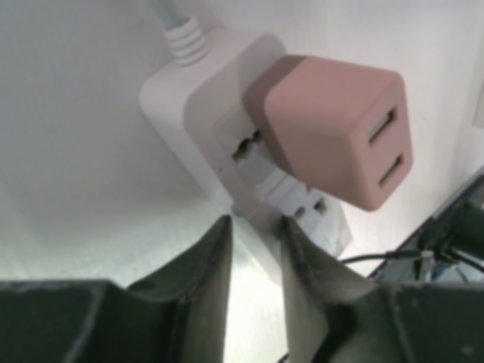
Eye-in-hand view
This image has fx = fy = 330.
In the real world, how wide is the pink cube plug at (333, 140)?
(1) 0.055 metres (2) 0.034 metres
(1)
